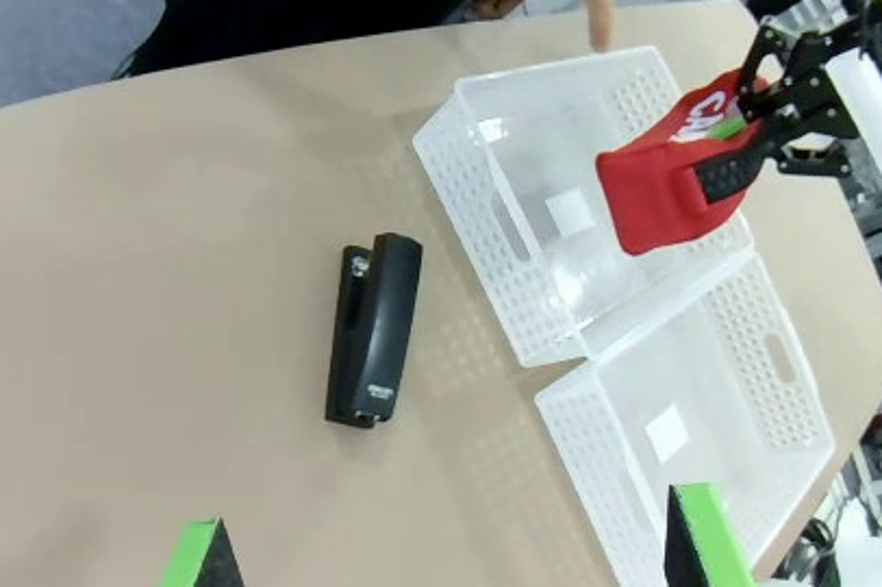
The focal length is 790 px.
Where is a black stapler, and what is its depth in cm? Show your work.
Pixel: (379, 285)
Opposite edges: (362, 427), (384, 233)
Apparent span = √((384 − 362)² + (427 − 233)²) = 195 px
Physical span ≈ 11.8 cm
Distance = focal length × physical span / apparent span = 790 × 11.8 / 195 = 47.8 cm
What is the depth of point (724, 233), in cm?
68.7
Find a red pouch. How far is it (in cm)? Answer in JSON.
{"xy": [659, 205], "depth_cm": 48.7}
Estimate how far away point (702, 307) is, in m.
0.720
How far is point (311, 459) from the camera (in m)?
0.465
